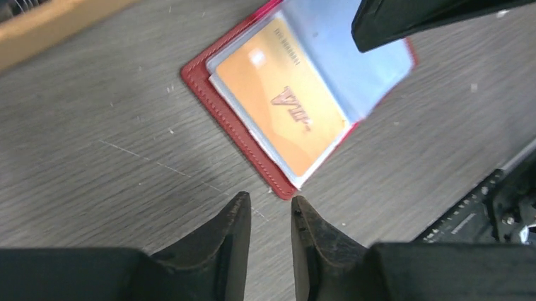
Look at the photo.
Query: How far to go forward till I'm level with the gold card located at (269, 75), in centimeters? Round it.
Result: 7
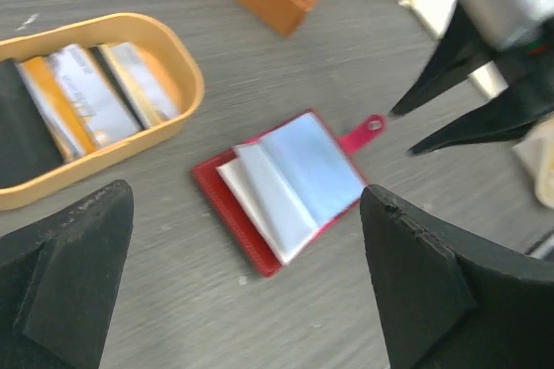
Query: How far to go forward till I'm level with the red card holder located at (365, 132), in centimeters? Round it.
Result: 20
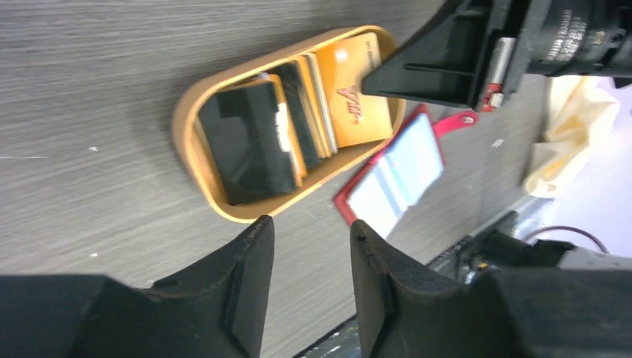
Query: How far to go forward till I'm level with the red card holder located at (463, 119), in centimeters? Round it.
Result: 23
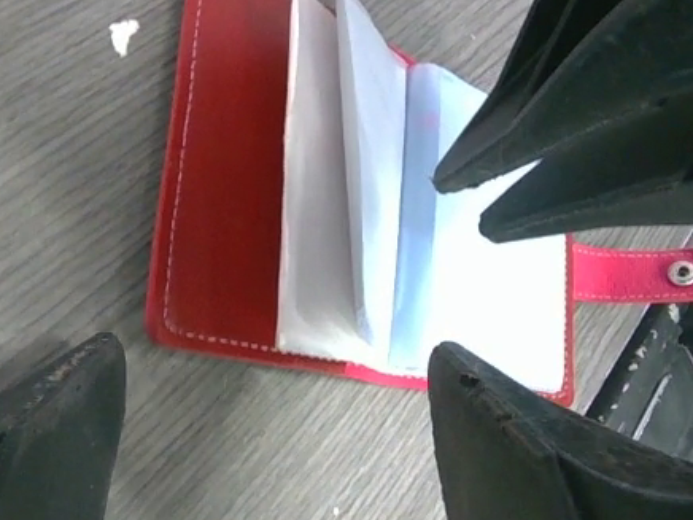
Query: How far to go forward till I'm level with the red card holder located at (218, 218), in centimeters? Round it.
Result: 3
